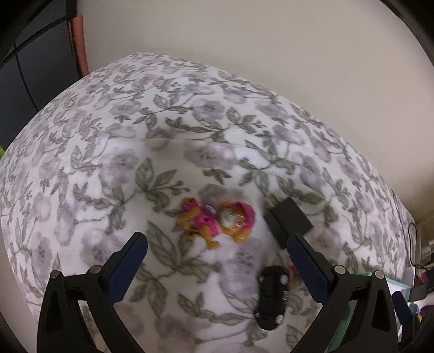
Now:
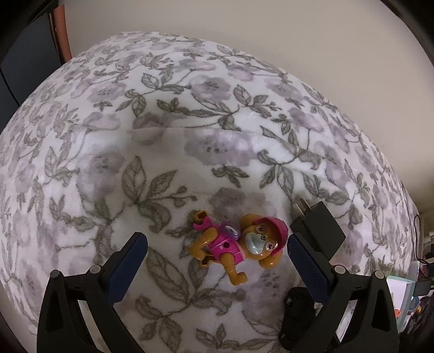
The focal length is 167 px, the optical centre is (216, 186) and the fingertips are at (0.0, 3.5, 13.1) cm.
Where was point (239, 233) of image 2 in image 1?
[217, 212]
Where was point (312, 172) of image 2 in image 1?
[287, 175]
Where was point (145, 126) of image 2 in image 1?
[155, 137]
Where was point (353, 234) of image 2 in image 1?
[329, 231]
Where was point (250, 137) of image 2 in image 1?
[234, 148]
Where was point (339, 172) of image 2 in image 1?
[314, 177]
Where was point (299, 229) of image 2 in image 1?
[270, 218]
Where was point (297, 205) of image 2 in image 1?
[269, 200]
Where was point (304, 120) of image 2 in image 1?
[285, 135]
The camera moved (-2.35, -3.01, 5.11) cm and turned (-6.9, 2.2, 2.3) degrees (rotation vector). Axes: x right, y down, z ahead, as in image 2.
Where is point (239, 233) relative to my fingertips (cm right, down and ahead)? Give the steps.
Same point in image 1: (217, 212)
Lens distortion: small
Corrected for the turn = (217, 212) rotated by (6.9, -2.2, -2.3) degrees = (211, 192)
Disparity in y = 192 - 233 = -41 px
Pixels from centre = 192 - 186 = 6 px
Depth = (focal length · move down - pixels from centre · move ahead) / disparity = (167 · (-3.01) - 6 · 5.11) / (-41) = (-502.67 - 30.66) / (-41) = -533.33 / (-41) = 13.0 cm
Right of the camera ≈ 1.9 cm
Down from the camera ≈ 3.8 cm
From the fingertips = (right, down, depth) - fingertips = (1.9, 3.8, 13.0) - (0.0, 3.5, 13.1) = (1.9, 0.3, -0.1) cm
Between the fingers? yes
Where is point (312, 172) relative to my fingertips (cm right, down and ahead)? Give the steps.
Same point in image 1: (287, 175)
Lens distortion: too large to triangulate
Estimated depth ≈ 18.0 cm
Right of the camera ≈ 11.8 cm
Down from the camera ≈ -1.8 cm
From the fingertips = (right, down, depth) - fingertips = (11.8, -1.8, 18.0) - (0.0, 3.5, 13.1) = (11.8, -5.3, 4.9) cm
Between the fingers? no
